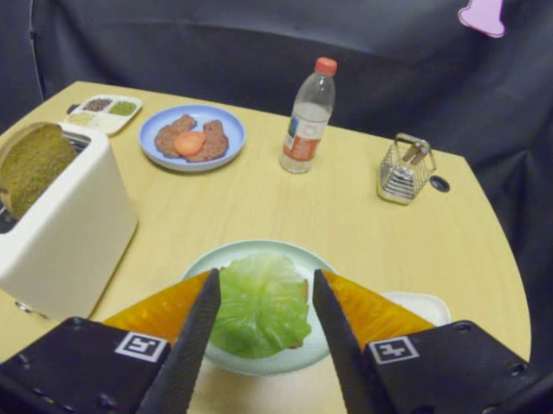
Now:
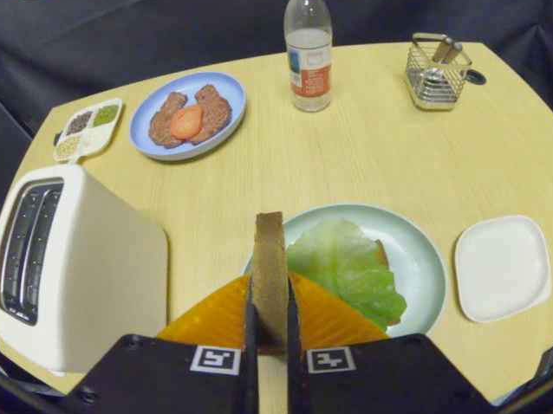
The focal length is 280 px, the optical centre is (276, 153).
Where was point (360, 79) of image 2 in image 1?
[341, 159]
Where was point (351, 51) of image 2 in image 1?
[344, 134]
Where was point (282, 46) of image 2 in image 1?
[288, 111]
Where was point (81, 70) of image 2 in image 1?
[118, 62]
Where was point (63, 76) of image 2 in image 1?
[100, 59]
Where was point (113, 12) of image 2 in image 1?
[169, 25]
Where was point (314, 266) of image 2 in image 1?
[247, 281]
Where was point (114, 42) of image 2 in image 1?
[157, 52]
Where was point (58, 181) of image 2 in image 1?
[83, 140]
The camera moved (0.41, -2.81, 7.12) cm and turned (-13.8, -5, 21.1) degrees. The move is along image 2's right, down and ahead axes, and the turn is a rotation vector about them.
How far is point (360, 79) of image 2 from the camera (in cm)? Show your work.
Match in image 1: (341, 159)
Lens distortion: too large to triangulate
Depth: about 47.8 cm
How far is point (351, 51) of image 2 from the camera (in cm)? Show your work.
Match in image 1: (344, 134)
Lens distortion: too large to triangulate
Depth: about 54.7 cm
